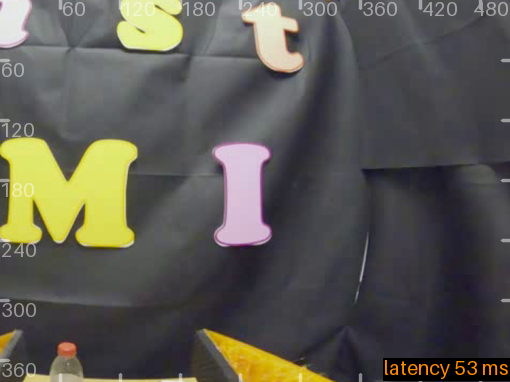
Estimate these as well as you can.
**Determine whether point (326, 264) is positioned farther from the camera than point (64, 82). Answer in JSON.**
{"answer": true}

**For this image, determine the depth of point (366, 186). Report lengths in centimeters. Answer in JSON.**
{"answer_cm": 108}

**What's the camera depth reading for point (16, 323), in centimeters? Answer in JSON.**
{"answer_cm": 68}

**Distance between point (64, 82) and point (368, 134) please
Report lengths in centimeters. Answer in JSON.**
{"answer_cm": 94}

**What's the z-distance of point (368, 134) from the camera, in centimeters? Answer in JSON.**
{"answer_cm": 108}

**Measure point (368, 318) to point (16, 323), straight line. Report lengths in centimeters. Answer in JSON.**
{"answer_cm": 105}

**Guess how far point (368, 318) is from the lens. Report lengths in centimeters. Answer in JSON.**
{"answer_cm": 99}

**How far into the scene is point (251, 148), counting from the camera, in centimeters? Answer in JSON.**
{"answer_cm": 96}

